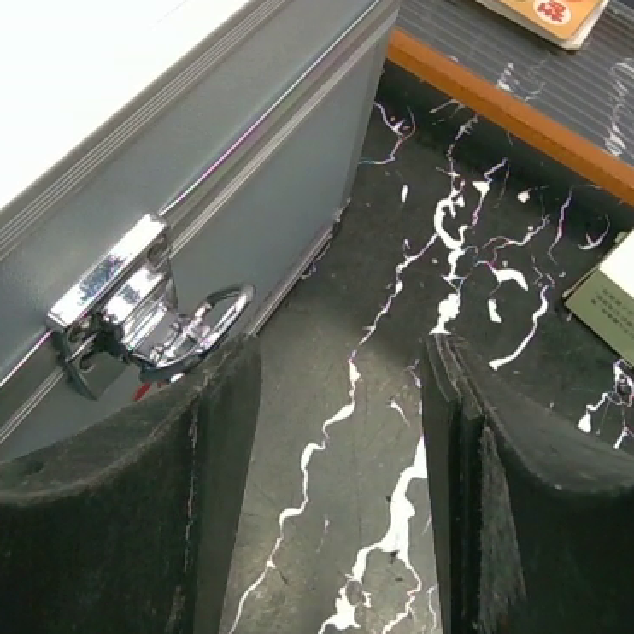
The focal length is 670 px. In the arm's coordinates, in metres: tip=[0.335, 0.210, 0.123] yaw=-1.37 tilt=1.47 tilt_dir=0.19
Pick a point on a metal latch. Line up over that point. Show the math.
Metal latch: pixel (118, 322)
Going straight down, the gripper lands at: (302, 482)
Error right in the image ≈ -0.043 m
Error up in the image ≈ -0.009 m, after correcting for the viewing angle (in raw pixels, the point is above the landing spot)
Image right, in the arm's axes = (cos(yaw), sin(yaw)) = (cos(-1.37), sin(-1.37)) = (0.199, -0.980)
Image up, in the arm's axes = (-sin(yaw), cos(yaw)) = (0.980, 0.199)
Move = error right × image right + error up × image up = -0.043 × (0.199, -0.980) + (-0.009) × (0.980, 0.199) = (-0.017, 0.040) m
Goal = tip + move = (0.335, 0.210) + (-0.017, 0.040) = (0.318, 0.250) m
Length of the move = √((-0.017)² + 0.040²) = 0.043 m
Lined up before moving (within 0.02 m)? 0.043 ≥ 0.02, so no
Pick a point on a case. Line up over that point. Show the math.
Case: pixel (106, 62)
Going straight down, the gripper lands at: (302, 482)
Error right in the image ≈ -0.045 m
Error up in the image ≈ 0.019 m
Image right, in the arm's axes = (cos(yaw), sin(yaw)) = (cos(-1.37), sin(-1.37)) = (0.199, -0.980)
Image up, in the arm's axes = (-sin(yaw), cos(yaw)) = (0.980, 0.199)
Move = error right × image right + error up × image up = -0.045 × (0.199, -0.980) + 0.019 × (0.980, 0.199) = (0.010, 0.048) m
Goal = tip + move = (0.335, 0.210) + (0.010, 0.048) = (0.345, 0.258) m
Length of the move = √(0.010² + 0.048²) = 0.049 m
Lined up before moving (within 0.02 m)? 0.049 ≥ 0.02, so no
